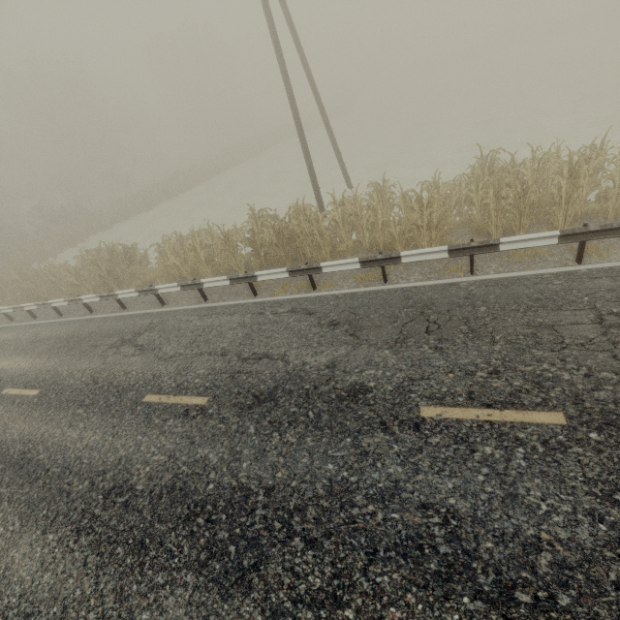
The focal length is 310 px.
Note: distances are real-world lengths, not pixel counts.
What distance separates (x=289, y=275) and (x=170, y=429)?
4.64 m

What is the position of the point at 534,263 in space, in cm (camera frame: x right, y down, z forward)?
(507, -106, 701)

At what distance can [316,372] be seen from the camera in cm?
600

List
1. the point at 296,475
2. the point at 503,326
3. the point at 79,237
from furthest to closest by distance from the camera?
1. the point at 79,237
2. the point at 503,326
3. the point at 296,475

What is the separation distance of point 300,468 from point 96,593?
122 inches

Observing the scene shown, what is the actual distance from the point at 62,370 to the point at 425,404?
10.1m

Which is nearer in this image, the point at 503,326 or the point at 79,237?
the point at 503,326

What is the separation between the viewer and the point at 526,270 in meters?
6.71

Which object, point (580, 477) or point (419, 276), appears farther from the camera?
point (419, 276)

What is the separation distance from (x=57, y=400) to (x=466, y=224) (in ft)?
40.0

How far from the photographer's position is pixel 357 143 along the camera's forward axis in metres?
27.4

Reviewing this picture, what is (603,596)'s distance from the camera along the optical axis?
2799 mm

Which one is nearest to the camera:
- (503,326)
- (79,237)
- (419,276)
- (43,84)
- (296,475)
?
(296,475)

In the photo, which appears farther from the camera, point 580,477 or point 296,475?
point 296,475

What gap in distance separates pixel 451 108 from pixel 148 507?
35.0 m

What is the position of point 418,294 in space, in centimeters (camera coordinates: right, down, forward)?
(247, -34, 708)

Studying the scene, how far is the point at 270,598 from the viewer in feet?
11.6

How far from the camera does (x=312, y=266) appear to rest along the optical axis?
26.6 ft

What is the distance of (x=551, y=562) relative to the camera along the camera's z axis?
306 cm

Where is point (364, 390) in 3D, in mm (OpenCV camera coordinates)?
(938, 1386, 5312)

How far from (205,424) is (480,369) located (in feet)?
16.0
